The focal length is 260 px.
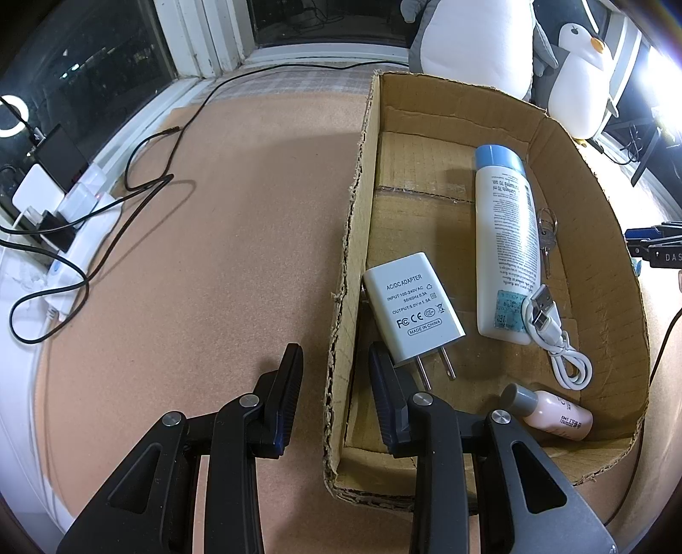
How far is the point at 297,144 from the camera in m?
0.207

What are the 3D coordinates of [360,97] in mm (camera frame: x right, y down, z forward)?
(22, -201, 246)

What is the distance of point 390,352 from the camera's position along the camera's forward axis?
0.107 metres

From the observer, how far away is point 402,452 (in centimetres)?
6.5

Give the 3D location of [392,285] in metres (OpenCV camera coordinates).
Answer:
(0.023, 0.004, 0.118)

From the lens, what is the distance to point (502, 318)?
11.6cm

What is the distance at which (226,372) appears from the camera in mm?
129

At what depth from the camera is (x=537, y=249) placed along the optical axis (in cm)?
12.5

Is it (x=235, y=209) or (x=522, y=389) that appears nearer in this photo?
(x=522, y=389)

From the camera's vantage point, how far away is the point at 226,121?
23.7 centimetres

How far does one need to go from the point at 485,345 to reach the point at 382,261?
7.8 cm

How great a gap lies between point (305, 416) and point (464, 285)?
0.115 metres

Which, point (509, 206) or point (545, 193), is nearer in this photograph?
point (509, 206)

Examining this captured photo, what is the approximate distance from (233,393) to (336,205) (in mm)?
134

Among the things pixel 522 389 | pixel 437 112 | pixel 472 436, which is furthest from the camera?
pixel 437 112

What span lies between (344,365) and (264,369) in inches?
2.04

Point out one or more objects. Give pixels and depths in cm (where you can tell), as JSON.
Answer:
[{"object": "blue cap", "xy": [501, 157], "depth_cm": 14.5}, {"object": "cardboard box", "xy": [356, 205]}, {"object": "coiled white USB cable", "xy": [555, 337]}, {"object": "black cord", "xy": [145, 179]}, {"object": "power strip", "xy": [88, 240]}, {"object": "grey cap", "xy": [520, 400], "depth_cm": 10.2}]

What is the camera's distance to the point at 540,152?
0.172 meters
